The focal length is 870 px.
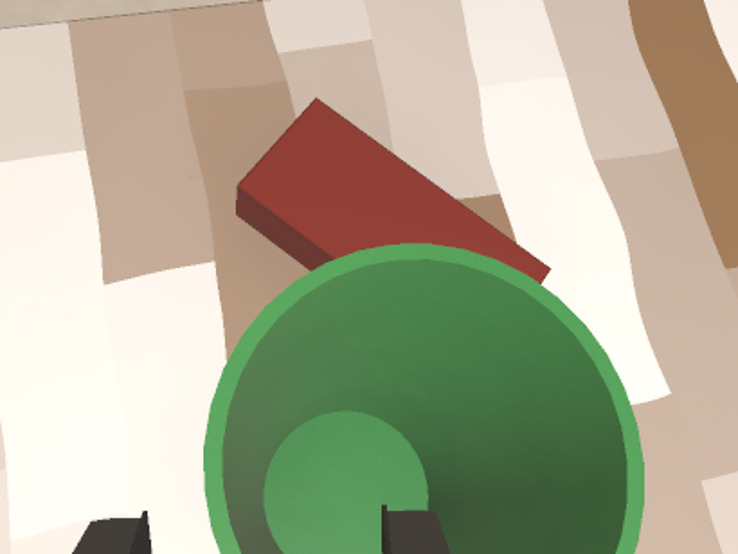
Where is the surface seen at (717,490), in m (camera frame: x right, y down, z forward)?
(0.105, 0.064, 0.269)

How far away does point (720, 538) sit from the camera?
264 mm

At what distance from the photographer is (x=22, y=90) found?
0.272 m

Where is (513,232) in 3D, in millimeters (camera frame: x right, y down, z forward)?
(47, -14, 284)

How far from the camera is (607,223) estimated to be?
0.952ft

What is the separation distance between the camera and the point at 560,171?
0.962 feet

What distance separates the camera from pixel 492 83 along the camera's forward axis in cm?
30.0

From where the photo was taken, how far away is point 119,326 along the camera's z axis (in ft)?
0.835

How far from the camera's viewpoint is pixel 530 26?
12.18 inches

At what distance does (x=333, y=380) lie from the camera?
221 millimetres
